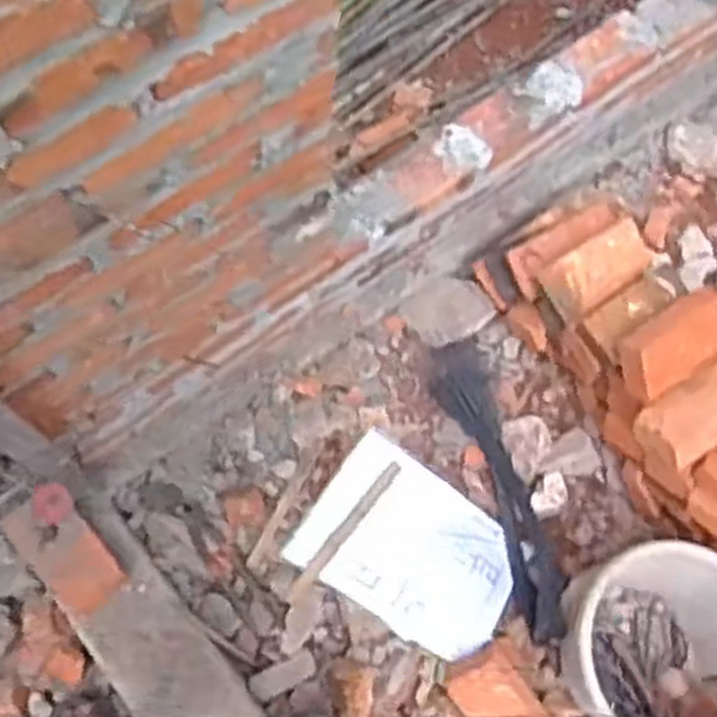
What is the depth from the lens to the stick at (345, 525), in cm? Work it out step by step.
Opposite edges: (396, 462), (289, 602)
Actual size across the line of sight ≈ 24.8 cm
Size in pixels = √((396 − 289)² + (602 − 462)²) = 176 px
Focal length ≈ 960 px
Distance = focal length × actual size / size in pixels = 960 × 24.8 / 176 = 135.3 cm
